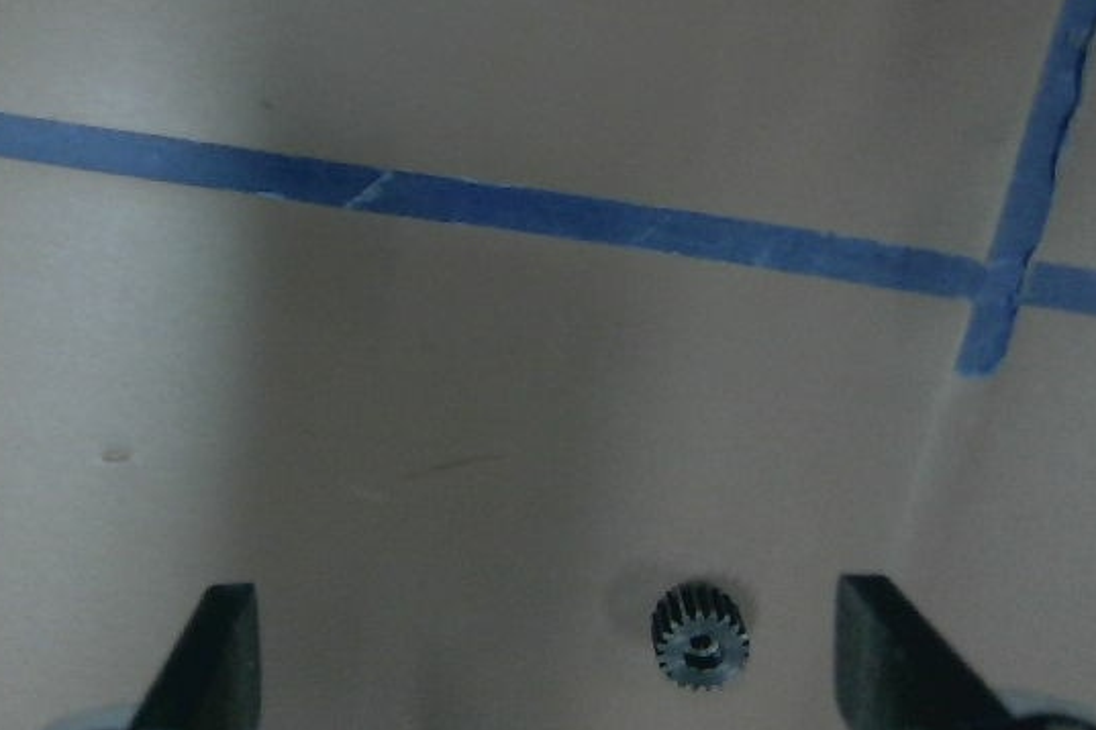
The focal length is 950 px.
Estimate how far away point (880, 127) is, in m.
0.199
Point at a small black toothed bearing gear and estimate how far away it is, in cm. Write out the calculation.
Pixel: (699, 633)
Edge pixels: (700, 584), (700, 688)
Size in the image = 688 - 584 = 104 px
Physical size ≈ 2.3 cm
Depth = focal length × physical size / size in the image = 950 × 2.3 / 104 = 21.0 cm
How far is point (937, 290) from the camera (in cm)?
20.6
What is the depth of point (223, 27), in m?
0.202
